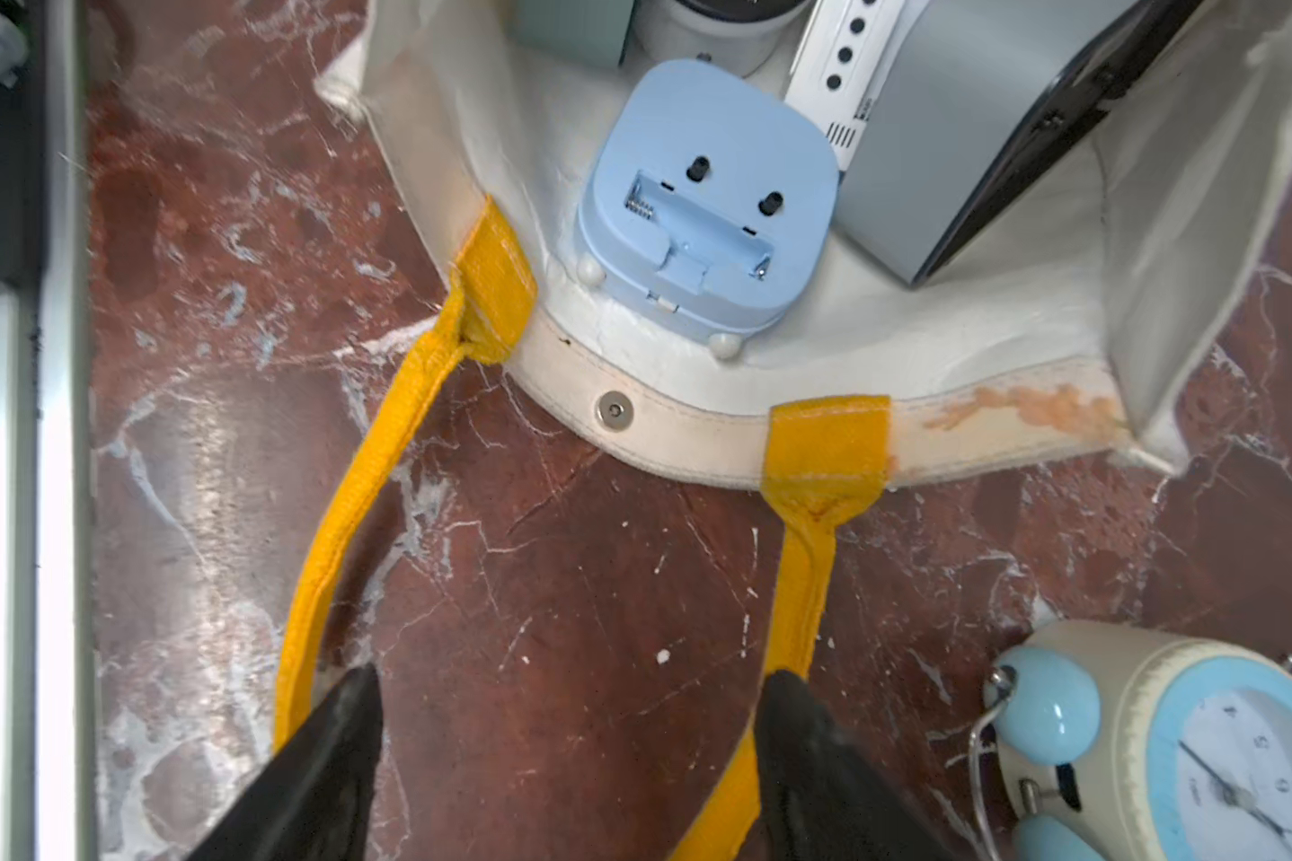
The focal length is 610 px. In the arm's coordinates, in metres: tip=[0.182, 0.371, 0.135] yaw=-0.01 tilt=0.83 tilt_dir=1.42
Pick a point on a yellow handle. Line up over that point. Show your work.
Yellow handle: at (358, 487)
Going straight down, the gripper lands at: (516, 637)
Offset right in the image ≈ -0.051 m
Offset up in the image ≈ 0.041 m
Image right, in the arm's axes = (cos(yaw), sin(yaw)) = (cos(-0.01), sin(-0.01)) = (1.000, -0.010)
Image up, in the arm's axes = (-sin(yaw), cos(yaw)) = (0.010, 1.000)
Move = offset right * image right + offset up * image up = -0.051 * (1.000, -0.010) + 0.041 * (0.010, 1.000) = (-0.051, 0.042) m
Goal = tip + move = (0.182, 0.371) + (-0.051, 0.042) = (0.131, 0.413) m
Length of the move = sqrt((-0.051)^2 + 0.042^2) = 0.066 m
Lined up before the move (within 0.02 m)? 0.066 >= 0.02, so no
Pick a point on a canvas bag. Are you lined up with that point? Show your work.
Canvas bag: at (701, 431)
Going straight down, the gripper lands at: (516, 637)
Offset right in the image ≈ 0.067 m
Offset up in the image ≈ 0.068 m
Image right, in the arm's axes = (cos(yaw), sin(yaw)) = (cos(-0.01), sin(-0.01)) = (1.000, -0.010)
Image up, in the arm's axes = (-sin(yaw), cos(yaw)) = (0.010, 1.000)
Move = offset right * image right + offset up * image up = 0.067 * (1.000, -0.010) + 0.068 * (0.010, 1.000) = (0.068, 0.067) m
Goal = tip + move = (0.182, 0.371) + (0.068, 0.067) = (0.250, 0.438) m
Length of the move = sqrt(0.068^2 + 0.067^2) = 0.095 m
Lined up (within 0.02 m)? 0.095 >= 0.02, so no
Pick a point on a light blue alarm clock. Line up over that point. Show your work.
Light blue alarm clock: at (708, 217)
Going straight down, the gripper lands at: (516, 637)
Offset right in the image ≈ 0.063 m
Offset up in the image ≈ 0.135 m
Image right, in the arm's axes = (cos(yaw), sin(yaw)) = (cos(-0.01), sin(-0.01)) = (1.000, -0.010)
Image up, in the arm's axes = (-sin(yaw), cos(yaw)) = (0.010, 1.000)
Move = offset right * image right + offset up * image up = 0.063 * (1.000, -0.010) + 0.135 * (0.010, 1.000) = (0.064, 0.134) m
Goal = tip + move = (0.182, 0.371) + (0.064, 0.134) = (0.246, 0.505) m
Length of the move = sqrt(0.064^2 + 0.134^2) = 0.148 m
Lined up before the move (within 0.02 m)? 0.148 >= 0.02, so no
